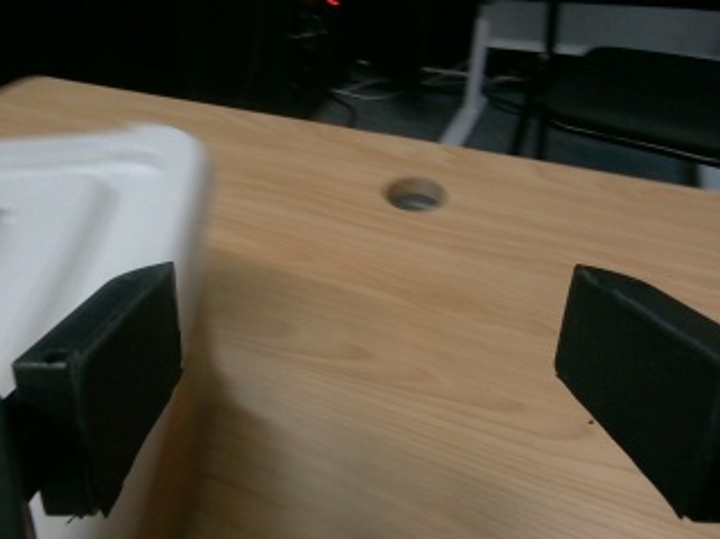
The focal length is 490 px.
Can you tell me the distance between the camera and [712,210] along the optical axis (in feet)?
1.253

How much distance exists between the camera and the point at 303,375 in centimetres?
27.5

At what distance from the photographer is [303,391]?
0.879ft

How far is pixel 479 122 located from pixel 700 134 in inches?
36.11

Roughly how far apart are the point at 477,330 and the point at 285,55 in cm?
143.1

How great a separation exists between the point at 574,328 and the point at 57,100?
65.3 cm

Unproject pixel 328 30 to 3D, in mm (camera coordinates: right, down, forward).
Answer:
(-123, -911, 1859)

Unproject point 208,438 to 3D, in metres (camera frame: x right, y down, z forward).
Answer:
(-0.078, 0.087, 0.247)

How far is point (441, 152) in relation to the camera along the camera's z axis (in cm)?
45.0

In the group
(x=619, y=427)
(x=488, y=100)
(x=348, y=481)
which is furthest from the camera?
(x=488, y=100)

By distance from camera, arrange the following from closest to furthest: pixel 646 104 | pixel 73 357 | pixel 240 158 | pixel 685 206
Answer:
pixel 73 357 < pixel 685 206 < pixel 240 158 < pixel 646 104

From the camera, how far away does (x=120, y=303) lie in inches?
2.94

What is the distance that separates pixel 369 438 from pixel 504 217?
0.682 feet

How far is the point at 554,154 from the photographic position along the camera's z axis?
1547mm

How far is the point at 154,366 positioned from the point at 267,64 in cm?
158.7

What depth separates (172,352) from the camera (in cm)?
8.9

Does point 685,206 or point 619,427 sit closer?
point 619,427

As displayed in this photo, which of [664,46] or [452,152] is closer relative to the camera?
[452,152]

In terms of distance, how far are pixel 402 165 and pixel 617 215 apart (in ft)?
0.559

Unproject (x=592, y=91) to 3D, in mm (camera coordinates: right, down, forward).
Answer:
(453, -350, 998)

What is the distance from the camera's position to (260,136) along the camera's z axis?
18.85 inches

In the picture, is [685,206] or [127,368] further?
[685,206]

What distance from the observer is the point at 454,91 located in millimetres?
1945
